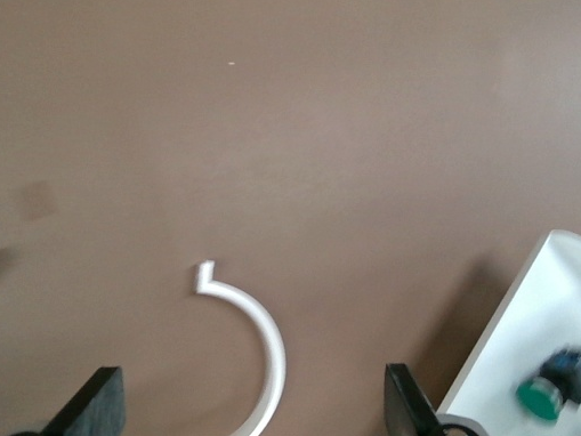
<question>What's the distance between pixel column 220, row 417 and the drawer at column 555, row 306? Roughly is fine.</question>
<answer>about 15 inches</answer>
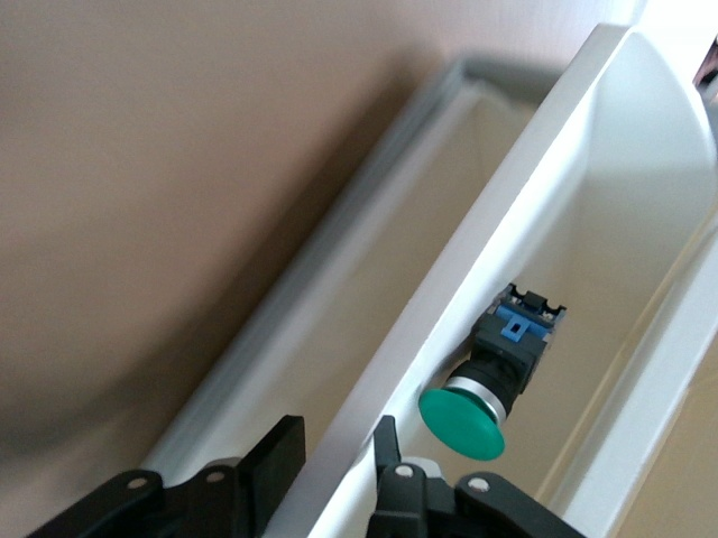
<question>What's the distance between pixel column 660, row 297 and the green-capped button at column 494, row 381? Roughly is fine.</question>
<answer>about 4 inches</answer>
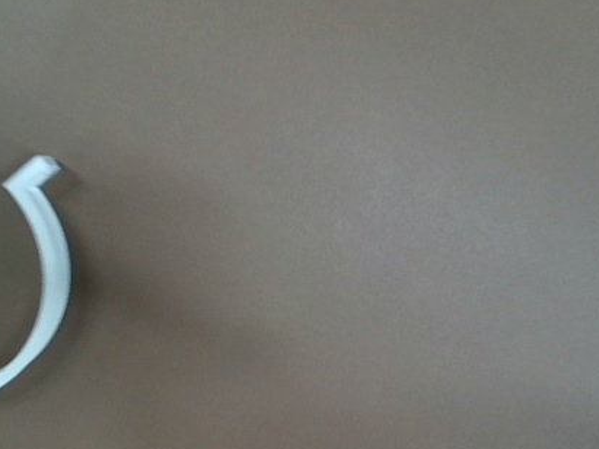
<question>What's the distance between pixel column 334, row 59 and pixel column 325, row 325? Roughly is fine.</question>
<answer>about 6 inches</answer>
